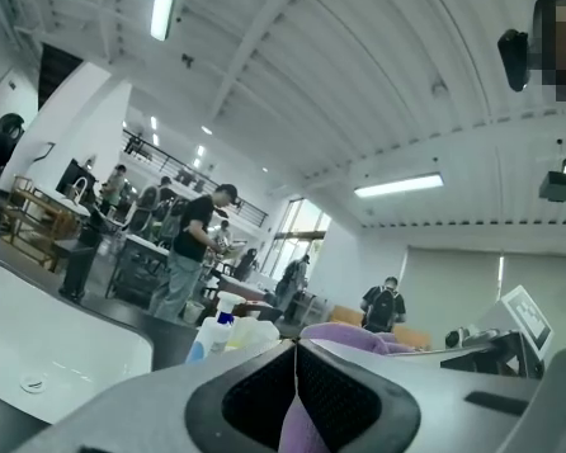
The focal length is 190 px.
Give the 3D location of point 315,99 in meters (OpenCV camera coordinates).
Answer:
(0.354, -1.462, 1.995)

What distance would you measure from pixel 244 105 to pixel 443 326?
180.68 inches

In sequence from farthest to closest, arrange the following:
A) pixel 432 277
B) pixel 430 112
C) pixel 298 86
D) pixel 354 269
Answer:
pixel 354 269
pixel 432 277
pixel 298 86
pixel 430 112

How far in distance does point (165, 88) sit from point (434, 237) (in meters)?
5.160

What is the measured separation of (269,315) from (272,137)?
2599mm

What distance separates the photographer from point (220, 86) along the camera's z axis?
2.267 metres

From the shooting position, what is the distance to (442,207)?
100.65 inches

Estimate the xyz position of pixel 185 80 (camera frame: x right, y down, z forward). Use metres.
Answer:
(-1.387, -2.107, 2.278)

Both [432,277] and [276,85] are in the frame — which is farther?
[432,277]

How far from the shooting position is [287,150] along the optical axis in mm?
3080

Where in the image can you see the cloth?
[316, 442]

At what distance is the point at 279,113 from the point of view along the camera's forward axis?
7.861 feet

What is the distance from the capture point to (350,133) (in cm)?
223.4

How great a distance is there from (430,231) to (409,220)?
0.477 m

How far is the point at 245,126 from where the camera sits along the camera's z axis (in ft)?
9.437

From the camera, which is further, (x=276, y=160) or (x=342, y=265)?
(x=342, y=265)

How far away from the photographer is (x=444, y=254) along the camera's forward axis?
285.2 centimetres

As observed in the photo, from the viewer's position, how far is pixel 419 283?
9.892 ft
